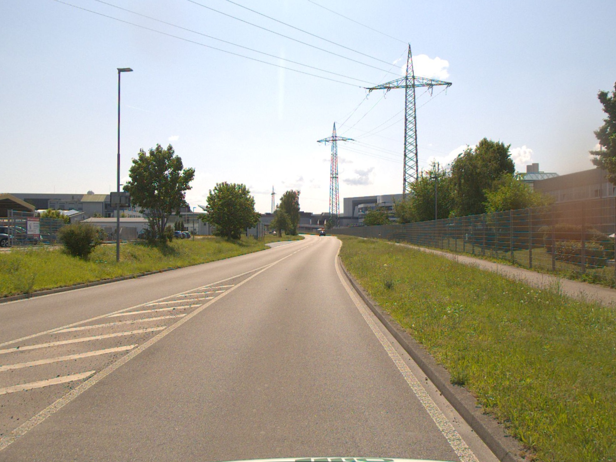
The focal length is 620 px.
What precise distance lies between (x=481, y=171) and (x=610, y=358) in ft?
163

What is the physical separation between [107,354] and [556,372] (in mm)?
5259

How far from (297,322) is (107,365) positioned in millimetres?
4079

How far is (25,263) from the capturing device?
18.9m

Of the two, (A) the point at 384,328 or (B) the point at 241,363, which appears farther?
(A) the point at 384,328

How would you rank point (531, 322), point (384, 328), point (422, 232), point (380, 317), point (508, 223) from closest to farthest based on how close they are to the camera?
point (531, 322) < point (384, 328) < point (380, 317) < point (508, 223) < point (422, 232)

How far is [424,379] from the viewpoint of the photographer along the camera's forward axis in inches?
260

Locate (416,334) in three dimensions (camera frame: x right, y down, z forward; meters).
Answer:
(1.44, 1.31, 8.26)

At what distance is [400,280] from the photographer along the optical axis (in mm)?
16579

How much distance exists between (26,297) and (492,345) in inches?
451

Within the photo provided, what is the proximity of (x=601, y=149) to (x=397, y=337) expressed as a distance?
26527mm

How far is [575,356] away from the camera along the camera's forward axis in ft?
22.3

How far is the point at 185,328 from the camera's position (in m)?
10.00

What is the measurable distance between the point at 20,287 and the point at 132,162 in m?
27.5

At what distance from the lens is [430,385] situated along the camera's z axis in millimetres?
6336

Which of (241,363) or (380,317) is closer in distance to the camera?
(241,363)

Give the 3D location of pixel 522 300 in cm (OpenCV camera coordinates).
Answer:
(362, 111, 1050)

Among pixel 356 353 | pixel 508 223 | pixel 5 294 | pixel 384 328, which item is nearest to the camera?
pixel 356 353

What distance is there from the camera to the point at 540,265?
68.2 feet

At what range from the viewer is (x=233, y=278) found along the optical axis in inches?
836

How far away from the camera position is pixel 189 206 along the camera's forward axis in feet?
140

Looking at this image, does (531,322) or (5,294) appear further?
(5,294)

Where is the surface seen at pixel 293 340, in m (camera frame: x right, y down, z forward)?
(-0.21, 1.48, 8.84)
